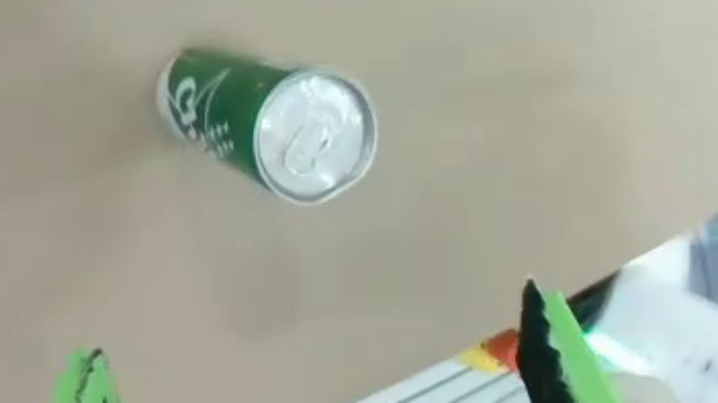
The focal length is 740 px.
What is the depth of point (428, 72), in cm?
45.4
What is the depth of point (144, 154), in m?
0.39
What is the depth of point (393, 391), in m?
0.68
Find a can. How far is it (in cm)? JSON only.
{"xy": [291, 125], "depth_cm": 27.3}
